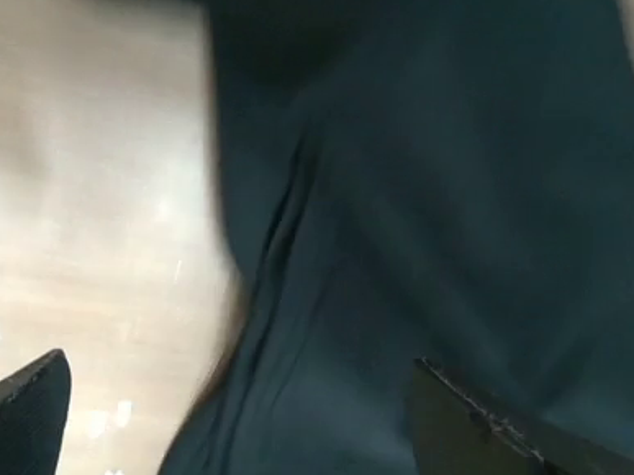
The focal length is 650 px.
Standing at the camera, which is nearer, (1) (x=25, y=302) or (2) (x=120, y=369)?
(1) (x=25, y=302)

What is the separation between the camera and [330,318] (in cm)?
25.3

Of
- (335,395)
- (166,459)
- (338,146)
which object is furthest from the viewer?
(335,395)

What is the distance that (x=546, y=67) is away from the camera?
226 millimetres

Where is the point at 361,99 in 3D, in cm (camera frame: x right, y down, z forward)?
(1.3, -4.2, 20.2)

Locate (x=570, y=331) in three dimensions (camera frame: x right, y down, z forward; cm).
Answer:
(12.7, 4.8, 33.3)

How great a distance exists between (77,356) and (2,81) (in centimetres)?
9.7

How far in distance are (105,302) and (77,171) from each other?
0.159 feet

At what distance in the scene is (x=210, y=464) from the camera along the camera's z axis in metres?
0.274

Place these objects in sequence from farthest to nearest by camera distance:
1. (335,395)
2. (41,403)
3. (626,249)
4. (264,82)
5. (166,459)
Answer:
(626,249) > (335,395) > (166,459) > (264,82) > (41,403)

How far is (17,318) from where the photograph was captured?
0.632 feet

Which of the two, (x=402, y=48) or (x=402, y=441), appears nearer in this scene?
(x=402, y=48)

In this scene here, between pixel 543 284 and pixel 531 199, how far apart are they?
5.5cm

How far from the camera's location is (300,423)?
28.4cm

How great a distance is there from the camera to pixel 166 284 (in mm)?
210

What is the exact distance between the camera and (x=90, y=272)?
19.5cm

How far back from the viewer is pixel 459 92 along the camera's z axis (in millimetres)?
217

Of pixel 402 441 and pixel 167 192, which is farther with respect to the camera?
pixel 402 441

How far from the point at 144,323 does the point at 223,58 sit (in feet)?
0.305

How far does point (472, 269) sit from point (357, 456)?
0.115 meters

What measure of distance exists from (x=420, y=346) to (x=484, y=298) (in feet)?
0.113

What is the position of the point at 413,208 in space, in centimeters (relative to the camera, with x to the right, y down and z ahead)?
(3.4, -1.0, 23.8)

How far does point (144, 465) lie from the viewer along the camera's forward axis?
257 mm
